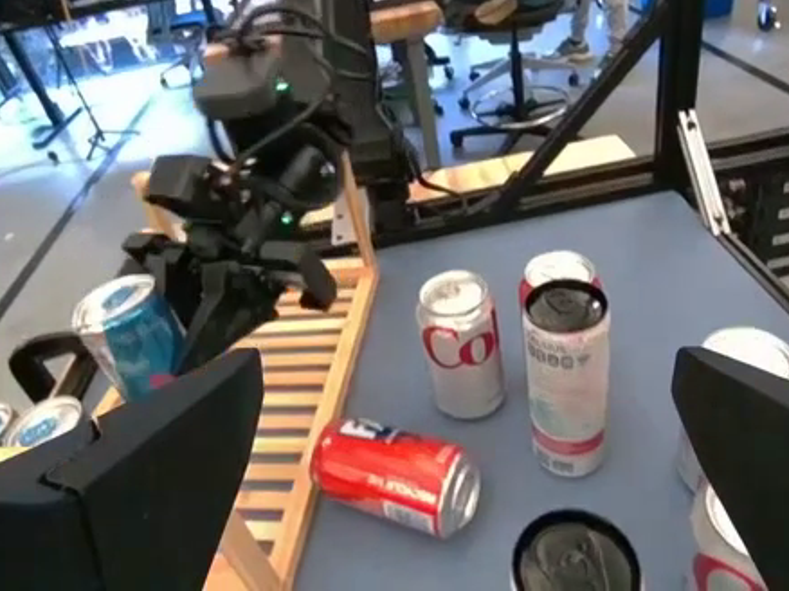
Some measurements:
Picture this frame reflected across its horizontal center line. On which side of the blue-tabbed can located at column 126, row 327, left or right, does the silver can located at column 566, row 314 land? Right.
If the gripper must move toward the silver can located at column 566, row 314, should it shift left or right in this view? Right.
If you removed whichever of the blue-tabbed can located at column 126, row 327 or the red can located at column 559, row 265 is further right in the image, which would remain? The blue-tabbed can.
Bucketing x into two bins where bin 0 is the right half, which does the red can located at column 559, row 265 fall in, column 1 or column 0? Column 0.
